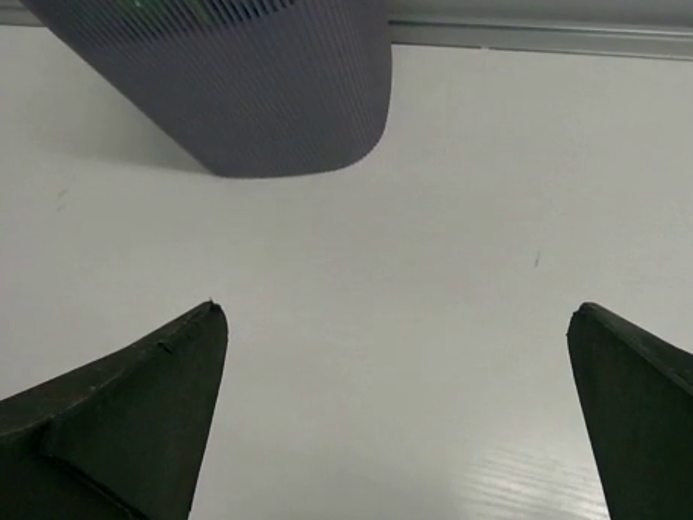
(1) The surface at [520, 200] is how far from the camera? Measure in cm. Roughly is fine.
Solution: Roughly 49 cm
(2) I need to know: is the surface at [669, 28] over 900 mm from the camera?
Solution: No
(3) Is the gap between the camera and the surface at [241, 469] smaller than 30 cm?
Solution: No
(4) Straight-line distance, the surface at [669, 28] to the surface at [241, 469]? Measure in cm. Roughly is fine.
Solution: Roughly 54 cm
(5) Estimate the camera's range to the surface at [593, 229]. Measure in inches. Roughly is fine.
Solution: Roughly 18 in
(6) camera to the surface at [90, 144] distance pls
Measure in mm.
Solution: Roughly 650 mm
